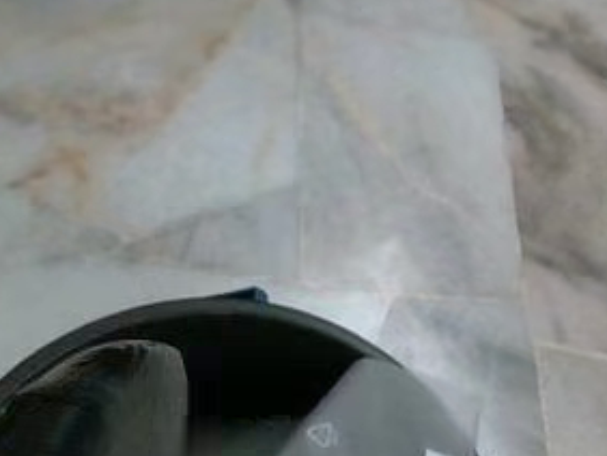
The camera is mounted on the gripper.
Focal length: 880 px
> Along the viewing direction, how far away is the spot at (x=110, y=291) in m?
About 0.744 m
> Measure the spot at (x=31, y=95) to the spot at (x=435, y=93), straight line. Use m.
About 0.386 m
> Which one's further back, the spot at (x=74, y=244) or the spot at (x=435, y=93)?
The spot at (x=435, y=93)
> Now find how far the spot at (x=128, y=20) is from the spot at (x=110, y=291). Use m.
About 0.281 m
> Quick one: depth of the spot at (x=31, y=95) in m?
About 0.817 m
